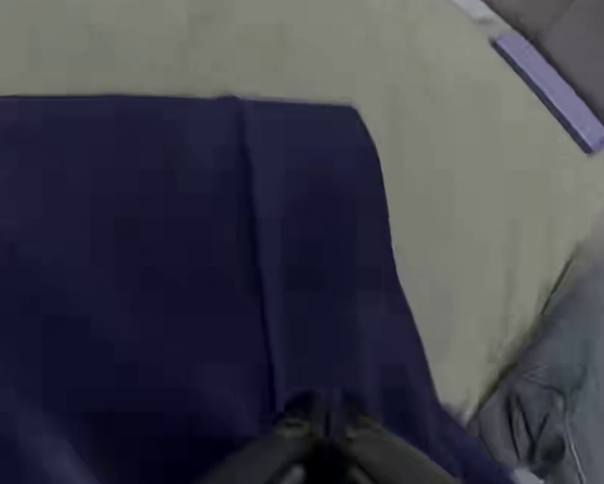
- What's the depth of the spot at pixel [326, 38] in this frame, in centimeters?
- Roughly 25.5 cm from the viewpoint.
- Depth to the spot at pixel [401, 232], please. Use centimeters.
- The spot at pixel [401, 232] sits about 20.7 cm away.
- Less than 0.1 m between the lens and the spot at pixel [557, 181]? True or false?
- false
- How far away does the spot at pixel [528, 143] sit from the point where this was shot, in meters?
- The camera is 0.305 m from the spot at pixel [528, 143].
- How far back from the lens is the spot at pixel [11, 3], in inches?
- Approximately 6.7 in.
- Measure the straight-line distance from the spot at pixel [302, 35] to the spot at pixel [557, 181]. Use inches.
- That's roughly 8.8 in.
